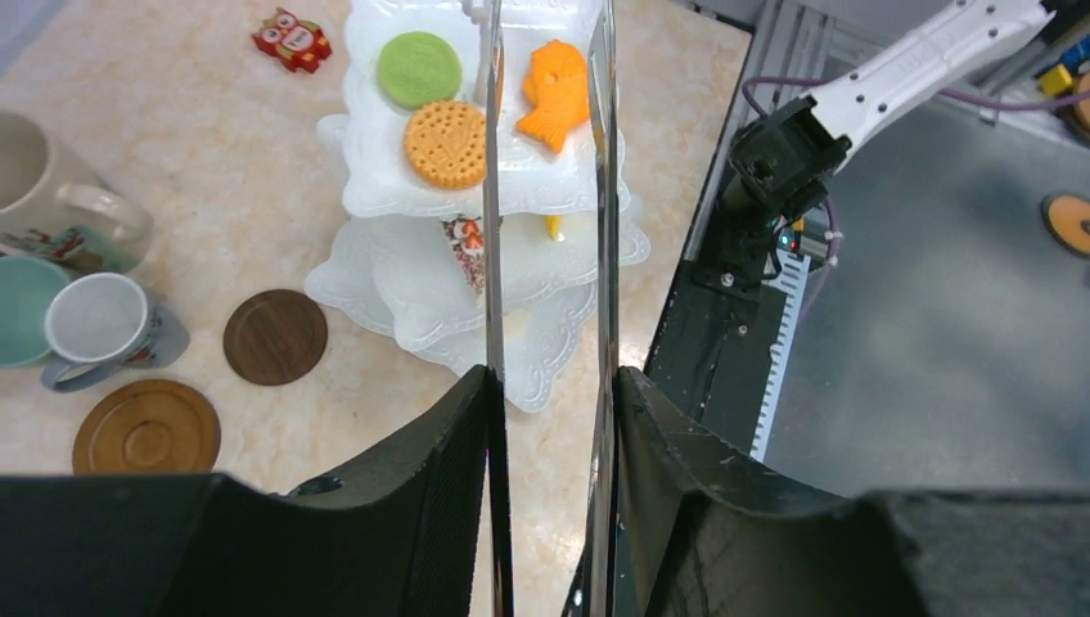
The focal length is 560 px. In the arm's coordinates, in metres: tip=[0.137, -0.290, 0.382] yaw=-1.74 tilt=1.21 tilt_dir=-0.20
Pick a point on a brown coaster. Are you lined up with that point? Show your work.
Brown coaster: at (274, 334)
Going straight down, the gripper lands at: (516, 469)
Gap right in the image ~ -0.224 m
Gap up in the image ~ 0.113 m
Image right, in the arm's axes = (cos(yaw), sin(yaw)) = (cos(-1.74), sin(-1.74)) = (-0.168, -0.986)
Image up, in the arm's axes = (-sin(yaw), cos(yaw)) = (0.986, -0.168)
Move = gap right * image right + gap up * image up = -0.224 * (-0.168, -0.986) + 0.113 * (0.986, -0.168) = (0.149, 0.202) m
Target = tip + move = (0.137, -0.290) + (0.149, 0.202) = (0.286, -0.088) m
Distance to move = sqrt(0.149**2 + 0.202**2) = 0.251 m
Lined up (within 0.02 m)? 0.251 >= 0.02, so no
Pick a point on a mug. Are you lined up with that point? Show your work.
Mug: at (115, 330)
Going straight down, the gripper lands at: (516, 469)
Gap right in the image ~ -0.313 m
Gap up in the image ~ 0.092 m
Image right, in the arm's axes = (cos(yaw), sin(yaw)) = (cos(-1.74), sin(-1.74)) = (-0.168, -0.986)
Image up, in the arm's axes = (-sin(yaw), cos(yaw)) = (0.986, -0.168)
Move = gap right * image right + gap up * image up = -0.313 * (-0.168, -0.986) + 0.092 * (0.986, -0.168) = (0.143, 0.293) m
Target = tip + move = (0.137, -0.290) + (0.143, 0.293) = (0.280, 0.003) m
Distance to move = sqrt(0.143**2 + 0.293**2) = 0.326 m
Lined up (within 0.02 m)? 0.326 >= 0.02, so no
